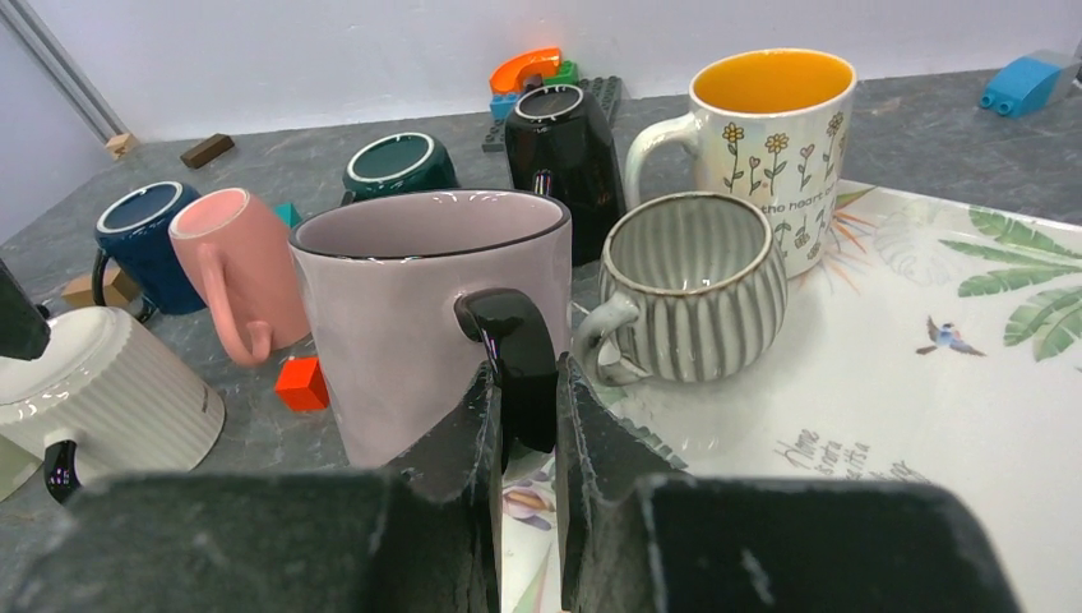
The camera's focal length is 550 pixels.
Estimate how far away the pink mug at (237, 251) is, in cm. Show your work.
Real size ≈ 11.8 cm
Edge pixels: (208, 195), (286, 345)
Size in pixels = √((286 − 208)² + (345 − 195)²) = 169 px
Depth = focal length × real size / size in pixels = 550 × 11.8 / 169 = 38.4 cm
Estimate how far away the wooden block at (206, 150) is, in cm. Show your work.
Real size ≈ 6.5 cm
Edge pixels: (185, 163), (230, 137)
Size in pixels = √((230 − 185)² + (163 − 137)²) = 52 px
Depth = focal length × real size / size in pixels = 550 × 6.5 / 52 = 68.8 cm
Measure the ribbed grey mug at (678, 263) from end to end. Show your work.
Real size ≈ 10.8 cm
Edge pixels: (676, 195), (682, 382)
Size in pixels = √((682 − 676)² + (382 − 195)²) = 187 px
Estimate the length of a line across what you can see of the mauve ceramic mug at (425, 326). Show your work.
Real size ≈ 7.7 cm
Edge pixels: (313, 336), (568, 314)
Size in pixels = √((568 − 313)² + (336 − 314)²) = 256 px
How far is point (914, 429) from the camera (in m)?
0.269
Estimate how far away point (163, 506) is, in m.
0.033
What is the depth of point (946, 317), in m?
0.312
